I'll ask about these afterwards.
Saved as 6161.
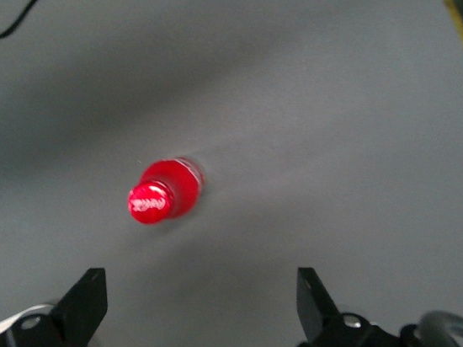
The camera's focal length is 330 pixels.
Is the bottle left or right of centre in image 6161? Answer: Left
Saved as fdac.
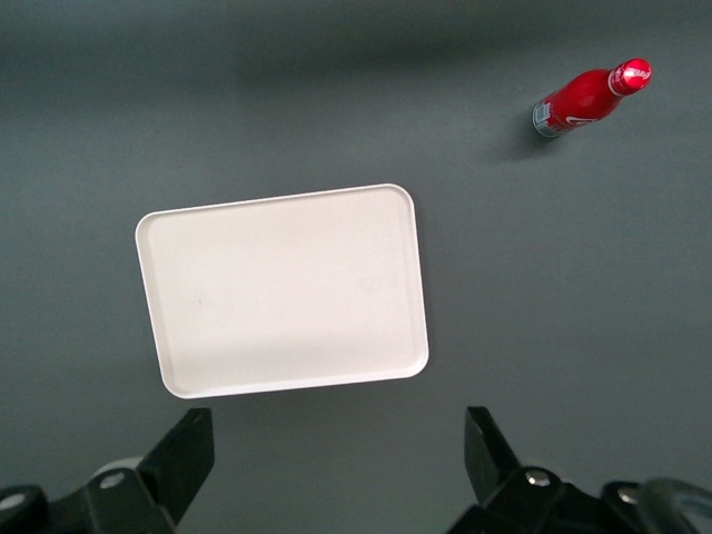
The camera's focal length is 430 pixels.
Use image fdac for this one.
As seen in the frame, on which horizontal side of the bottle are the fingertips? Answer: Left
